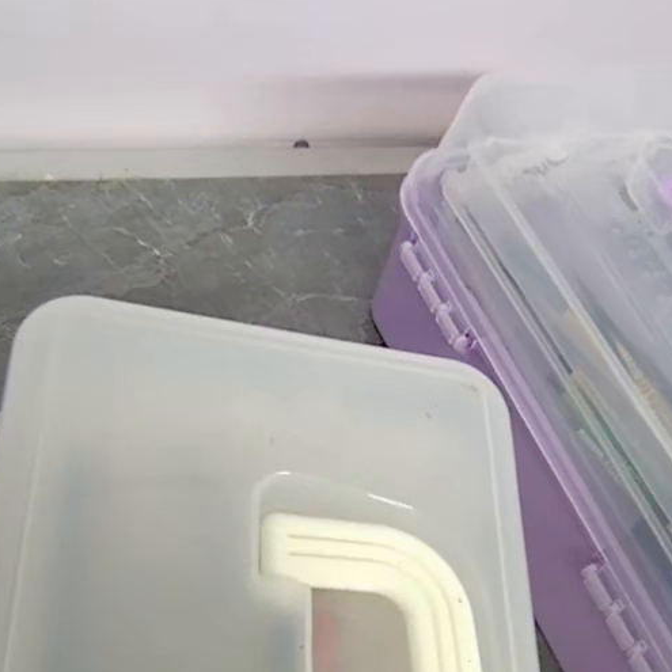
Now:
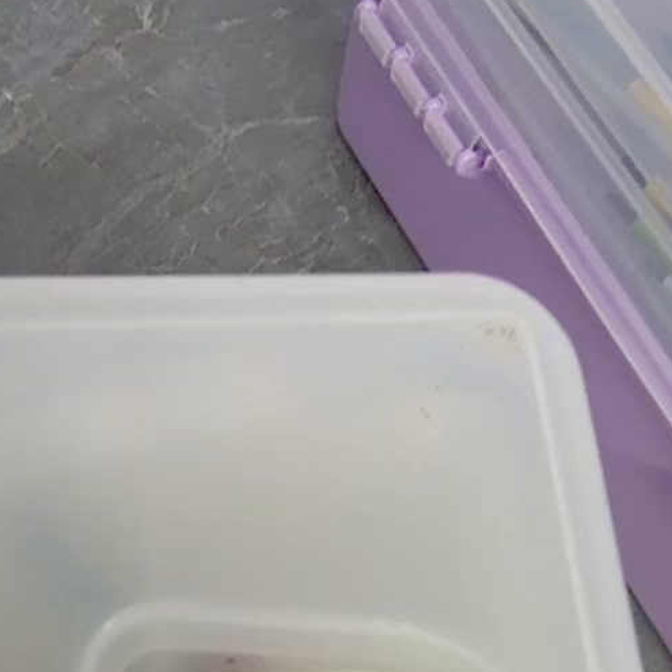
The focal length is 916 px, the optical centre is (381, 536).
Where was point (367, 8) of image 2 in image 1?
[406, 246]
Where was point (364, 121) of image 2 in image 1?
[389, 305]
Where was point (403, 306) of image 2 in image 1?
[423, 367]
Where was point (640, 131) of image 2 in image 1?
[561, 326]
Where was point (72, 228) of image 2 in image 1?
hidden
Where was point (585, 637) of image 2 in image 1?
[501, 542]
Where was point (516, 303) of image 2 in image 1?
[481, 381]
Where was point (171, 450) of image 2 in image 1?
[304, 415]
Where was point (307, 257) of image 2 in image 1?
hidden
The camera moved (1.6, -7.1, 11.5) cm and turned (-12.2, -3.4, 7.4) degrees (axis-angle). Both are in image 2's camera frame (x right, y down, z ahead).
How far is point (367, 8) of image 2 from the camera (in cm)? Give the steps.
Match in image 1: (406, 246)
Lens distortion: small, but non-square pixels can throw off triangulation
Depth: about 25.3 cm
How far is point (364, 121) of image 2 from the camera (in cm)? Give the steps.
Match in image 1: (389, 305)
Lens distortion: small, but non-square pixels can throw off triangulation
Depth: about 29.1 cm
